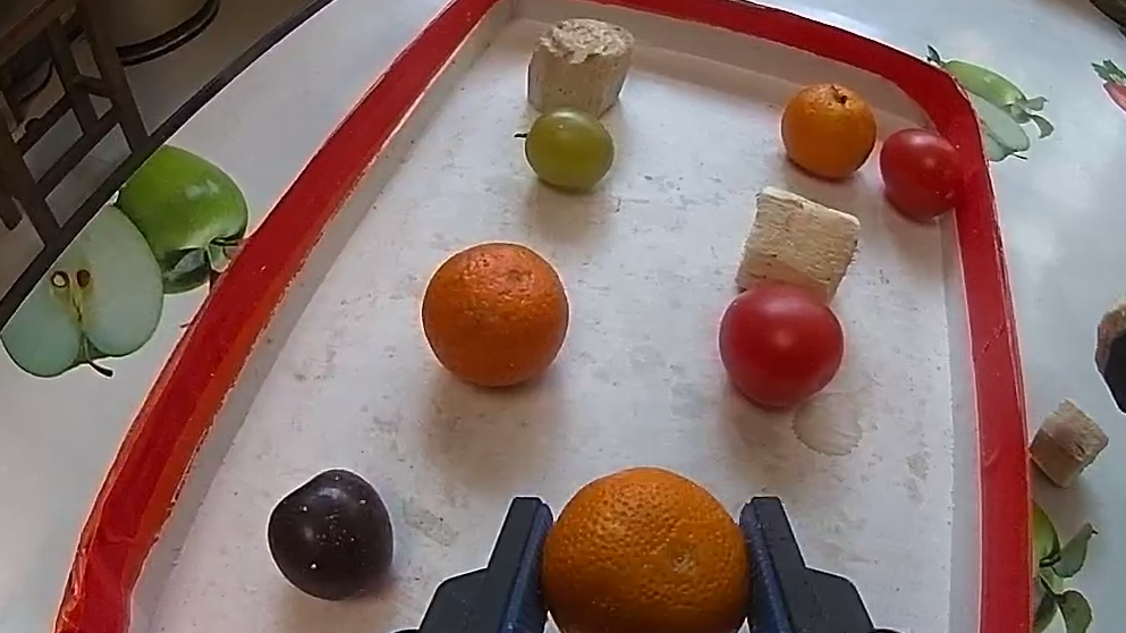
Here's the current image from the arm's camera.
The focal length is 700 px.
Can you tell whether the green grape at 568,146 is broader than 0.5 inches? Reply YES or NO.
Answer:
YES
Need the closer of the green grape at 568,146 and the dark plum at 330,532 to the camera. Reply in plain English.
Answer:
I'd say the dark plum.
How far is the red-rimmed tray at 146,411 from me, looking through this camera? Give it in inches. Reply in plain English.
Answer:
Roughly 5.0 inches.
